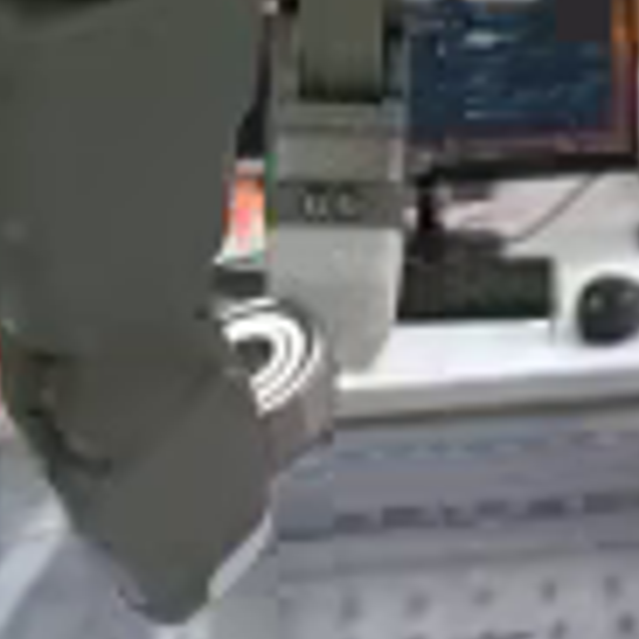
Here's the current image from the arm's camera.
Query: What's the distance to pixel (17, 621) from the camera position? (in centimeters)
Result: 38.7 centimeters
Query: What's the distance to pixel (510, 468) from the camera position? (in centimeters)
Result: 45.5 centimeters
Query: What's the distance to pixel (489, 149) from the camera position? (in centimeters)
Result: 112.1 centimeters
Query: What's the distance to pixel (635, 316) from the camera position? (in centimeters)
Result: 83.3 centimeters
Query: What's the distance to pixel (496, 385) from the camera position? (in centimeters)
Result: 78.8 centimeters
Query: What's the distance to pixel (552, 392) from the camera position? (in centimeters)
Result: 78.5 centimeters
